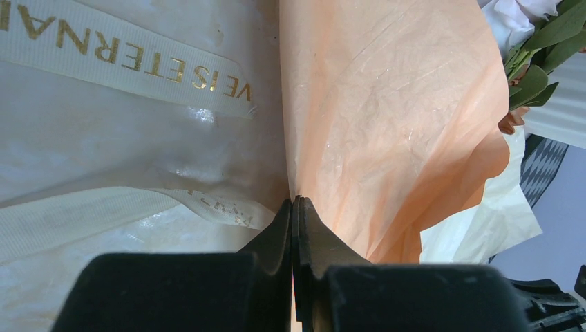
Q1. Check which of the point at x=555, y=242 and the point at x=374, y=34 is farther from the camera. Reply in plain English.
A1. Between the point at x=555, y=242 and the point at x=374, y=34, the more distant from the lens is the point at x=555, y=242.

Q2. What distance separates the point at x=232, y=192 from the camera? (in cm) Reply in plain English.
A2. In this image, the depth of the point at x=232, y=192 is roughly 17.1 cm.

Q3. What's the as-the-crow-flies distance from the point at x=139, y=167 to the point at x=374, y=34? (in cm) Reply in plain English.
A3. The Euclidean distance from the point at x=139, y=167 to the point at x=374, y=34 measures 14.3 cm.

Q4. Does the point at x=285, y=176 lie farther from the camera than the point at x=303, y=151?
A4. Yes.

Q5. i need the depth for the point at x=48, y=61
(in cm) Reply in plain English.
A5. Looking through the camera, the point at x=48, y=61 is about 10.0 cm away.

Q6. Depth estimate for the point at x=139, y=167, please. (in cm) Reply in plain English.
A6. The depth of the point at x=139, y=167 is 13.3 cm.

